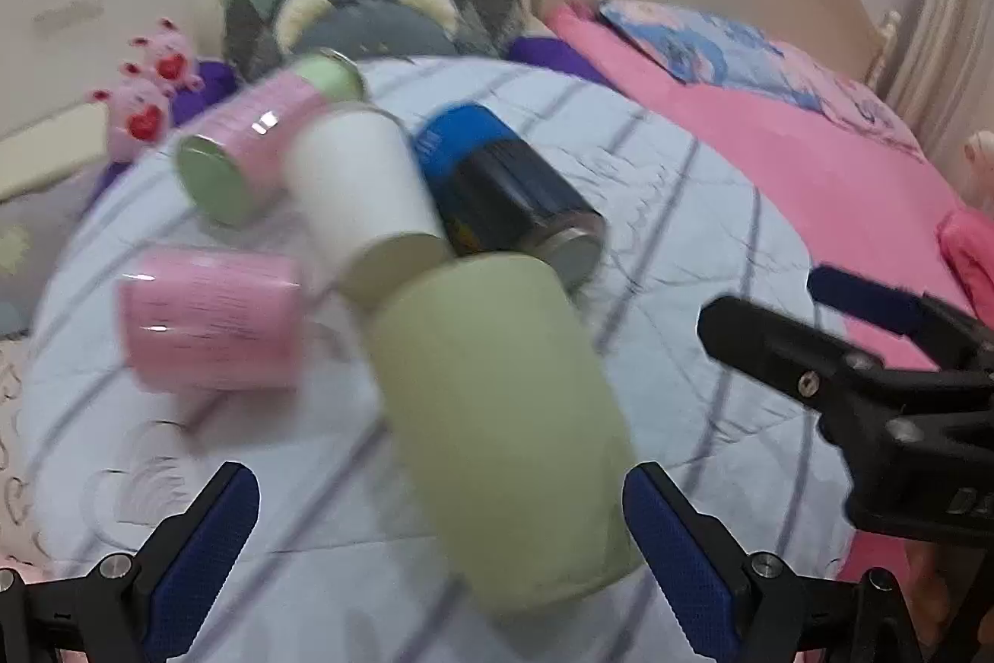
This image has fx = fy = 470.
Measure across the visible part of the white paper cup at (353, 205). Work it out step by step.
Actual size ~ 5.8 cm
Opposite edges: (308, 227), (420, 173)
Apparent size = sqrt((420 - 308)**2 + (227 - 173)**2) = 124 px
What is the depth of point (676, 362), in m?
0.214
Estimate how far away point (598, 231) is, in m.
0.203
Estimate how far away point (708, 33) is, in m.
0.904
